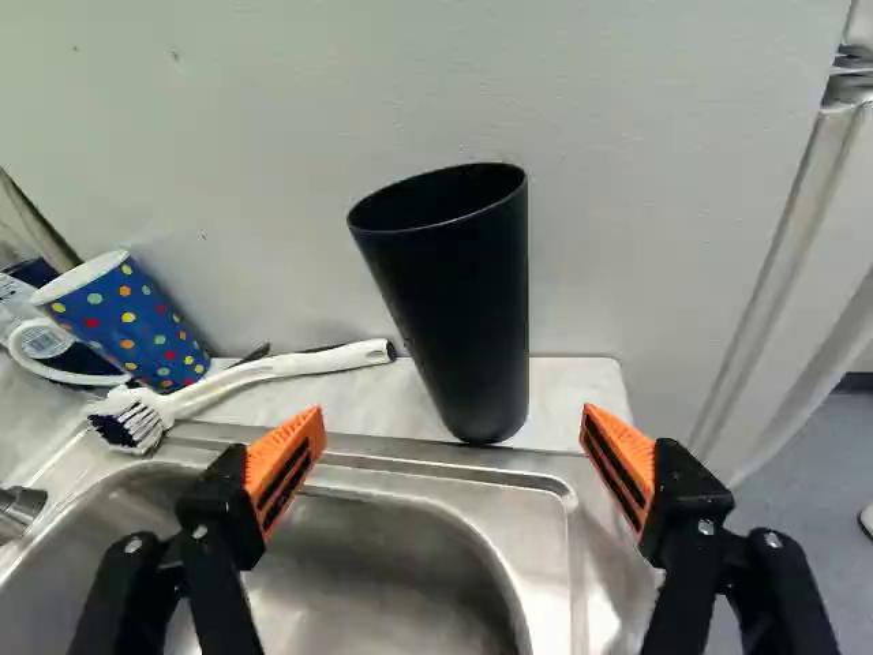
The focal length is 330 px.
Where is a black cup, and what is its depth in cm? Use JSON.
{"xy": [441, 238], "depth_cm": 13.1}
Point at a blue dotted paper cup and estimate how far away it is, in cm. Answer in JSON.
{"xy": [104, 300], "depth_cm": 28.6}
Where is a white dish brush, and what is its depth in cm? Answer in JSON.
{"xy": [134, 416], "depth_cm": 28.4}
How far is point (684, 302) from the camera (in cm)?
22.9
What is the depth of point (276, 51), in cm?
18.5
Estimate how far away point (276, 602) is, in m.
0.346
